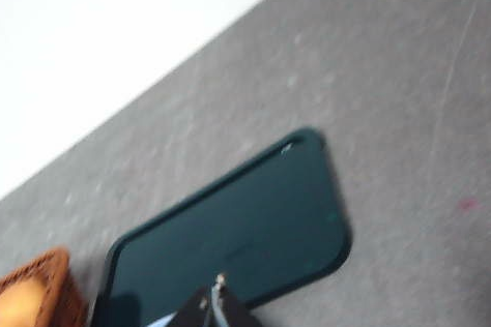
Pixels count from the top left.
Operator: In the camera image, if the gripper moves a little to the right, is it moving toward or away from the yellow-brown potato?
Robot: Away from
Operator: After the wrist spins the camera 180 degrees about its viewing axis, where does the yellow-brown potato appear, left or right?
Robot: Right
